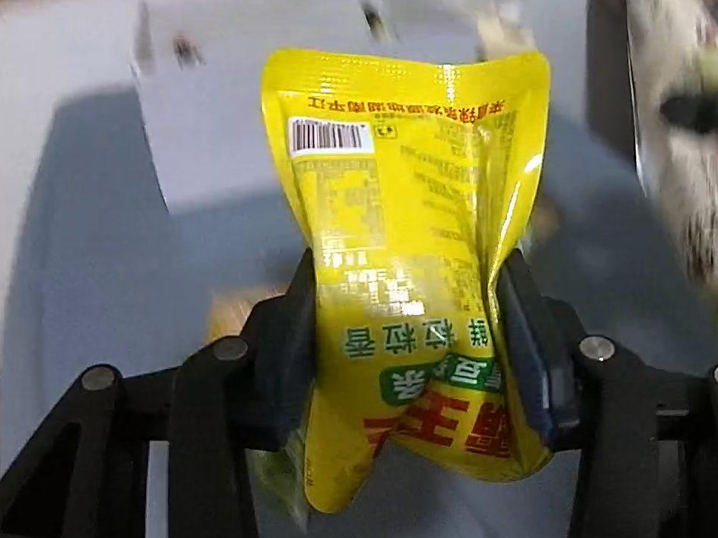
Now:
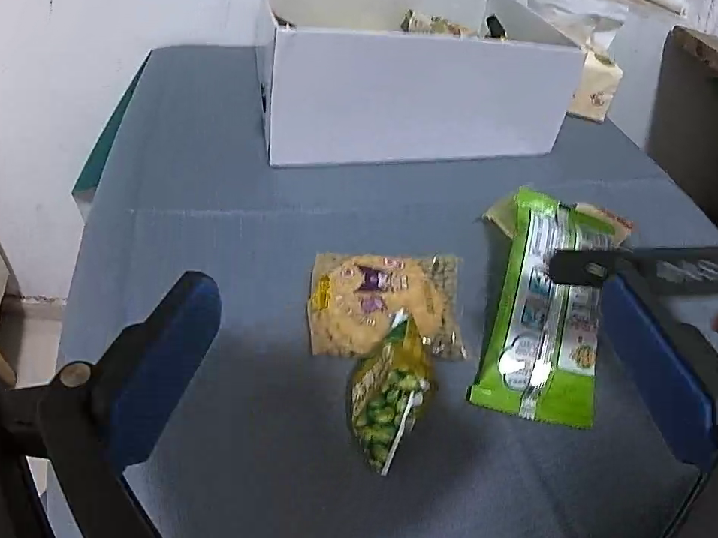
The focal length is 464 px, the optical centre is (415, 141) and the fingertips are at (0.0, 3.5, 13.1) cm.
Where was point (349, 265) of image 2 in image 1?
[239, 307]
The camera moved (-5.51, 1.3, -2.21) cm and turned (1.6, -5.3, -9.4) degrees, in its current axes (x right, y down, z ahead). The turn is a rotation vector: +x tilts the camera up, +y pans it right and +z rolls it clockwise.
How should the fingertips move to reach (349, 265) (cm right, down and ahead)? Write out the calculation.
Same point in image 1: (239, 307)
Lens distortion: too large to triangulate
Depth ≈ 27.5 cm
Right of the camera ≈ -4.0 cm
Down from the camera ≈ 7.7 cm
From the fingertips = (right, down, depth) − fingertips = (-4.0, 7.7, 27.5) − (0.0, 3.5, 13.1) = (-4.0, 4.2, 14.4) cm
Between the fingers? no
